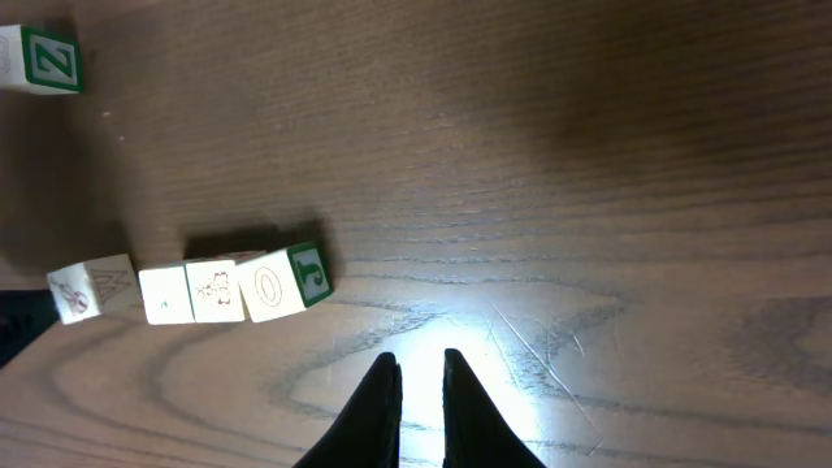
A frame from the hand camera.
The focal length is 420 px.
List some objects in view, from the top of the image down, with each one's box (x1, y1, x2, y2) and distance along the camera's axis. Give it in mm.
1. white toy block: [0, 25, 83, 95], 225 mm
2. white toy block: [238, 242, 333, 322], 193 mm
3. white toy block: [47, 255, 142, 324], 238 mm
4. white toy block: [186, 259, 246, 322], 206 mm
5. white toy block: [139, 263, 195, 325], 215 mm

